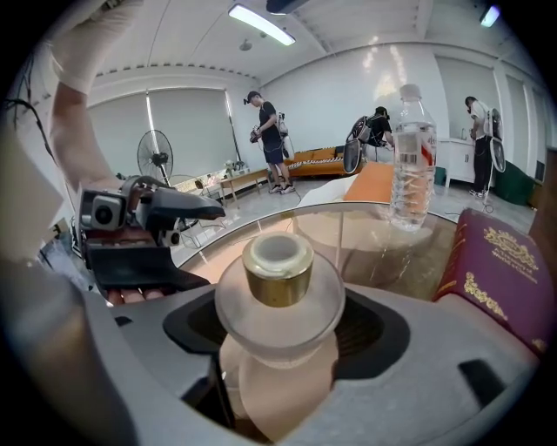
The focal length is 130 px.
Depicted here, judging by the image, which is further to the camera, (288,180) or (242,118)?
(242,118)

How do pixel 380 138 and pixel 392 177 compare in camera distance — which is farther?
pixel 380 138

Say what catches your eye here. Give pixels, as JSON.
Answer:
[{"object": "frosted glass container", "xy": [277, 293]}, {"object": "clear water bottle", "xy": [414, 157]}]

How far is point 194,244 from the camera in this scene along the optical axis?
128.0cm

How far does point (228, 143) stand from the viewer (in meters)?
2.790

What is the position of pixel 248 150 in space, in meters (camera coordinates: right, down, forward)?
(-0.811, -1.797, 3.053)

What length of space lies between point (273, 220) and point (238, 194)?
9.423 feet

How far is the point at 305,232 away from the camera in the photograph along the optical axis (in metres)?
0.370

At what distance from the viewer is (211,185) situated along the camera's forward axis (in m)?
2.590

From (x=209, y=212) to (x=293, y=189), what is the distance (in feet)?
7.609

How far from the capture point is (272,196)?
224.6cm

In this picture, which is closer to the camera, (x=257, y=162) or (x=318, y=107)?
(x=318, y=107)

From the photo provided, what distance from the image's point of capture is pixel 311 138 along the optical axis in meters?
2.848

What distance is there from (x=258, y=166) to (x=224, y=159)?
2.806 ft

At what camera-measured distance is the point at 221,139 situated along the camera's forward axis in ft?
8.610

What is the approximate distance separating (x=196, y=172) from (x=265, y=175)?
57.47 inches

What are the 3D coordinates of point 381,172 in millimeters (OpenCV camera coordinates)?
(654, -317, 699)

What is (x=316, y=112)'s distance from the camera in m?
2.438
